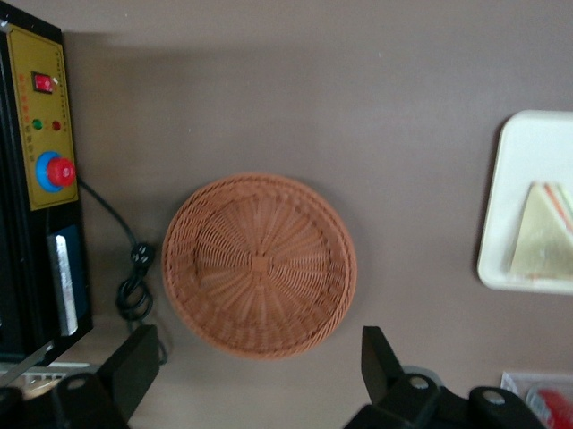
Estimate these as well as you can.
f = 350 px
Check whether the surface at x=28, y=254 lies at a greater depth than the surface at x=528, y=381. Answer in JSON.

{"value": false}

distance from the surface at x=104, y=26 to the surface at x=28, y=254? (in inches) Answer in JSON.

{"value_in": 13.6}

camera to the surface at x=114, y=199 distance pls
(in inches) Answer in JSON.

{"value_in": 22.3}

Could you check if the surface at x=104, y=26 is closer to the camera than 10 inches? Answer in JSON.

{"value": false}

